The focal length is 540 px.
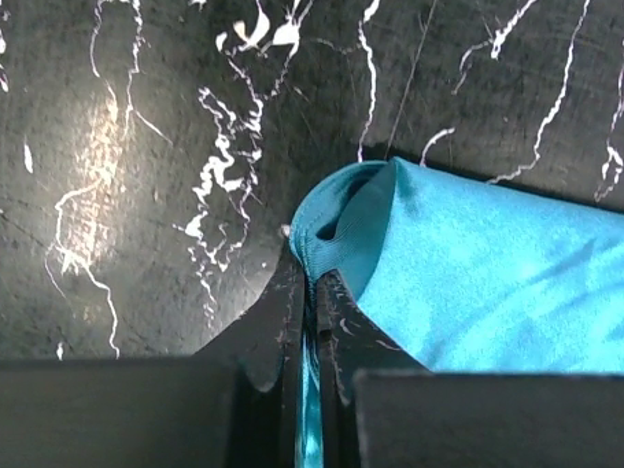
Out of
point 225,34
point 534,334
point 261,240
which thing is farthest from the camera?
point 534,334

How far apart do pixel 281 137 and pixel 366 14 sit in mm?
55

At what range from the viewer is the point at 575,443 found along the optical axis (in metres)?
0.036

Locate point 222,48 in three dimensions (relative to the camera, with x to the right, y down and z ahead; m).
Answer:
(-0.033, -0.068, 0.194)

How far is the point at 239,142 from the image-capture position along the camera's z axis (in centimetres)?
20.3

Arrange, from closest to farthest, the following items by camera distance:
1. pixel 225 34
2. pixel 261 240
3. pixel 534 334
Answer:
pixel 225 34, pixel 261 240, pixel 534 334

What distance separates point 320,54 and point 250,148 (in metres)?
0.044

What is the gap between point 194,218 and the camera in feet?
0.690

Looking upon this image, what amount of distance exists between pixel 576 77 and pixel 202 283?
0.550 feet

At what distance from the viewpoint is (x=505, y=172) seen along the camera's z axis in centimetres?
21.0

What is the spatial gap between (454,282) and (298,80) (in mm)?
107

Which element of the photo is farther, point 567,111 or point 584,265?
point 584,265

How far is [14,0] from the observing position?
188 mm

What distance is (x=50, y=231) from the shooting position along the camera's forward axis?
210mm

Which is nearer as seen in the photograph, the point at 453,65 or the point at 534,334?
the point at 453,65

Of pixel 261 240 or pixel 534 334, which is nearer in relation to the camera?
pixel 261 240

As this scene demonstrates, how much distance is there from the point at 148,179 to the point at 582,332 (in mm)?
197

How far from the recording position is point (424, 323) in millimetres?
233

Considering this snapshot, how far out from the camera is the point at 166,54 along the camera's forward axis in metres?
0.194

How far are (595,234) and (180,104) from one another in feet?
0.567

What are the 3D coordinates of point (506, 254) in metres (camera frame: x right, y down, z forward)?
(0.083, 0.009, 0.226)

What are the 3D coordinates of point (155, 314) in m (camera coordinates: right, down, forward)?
(-0.064, 0.033, 0.220)

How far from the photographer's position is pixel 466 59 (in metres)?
0.198
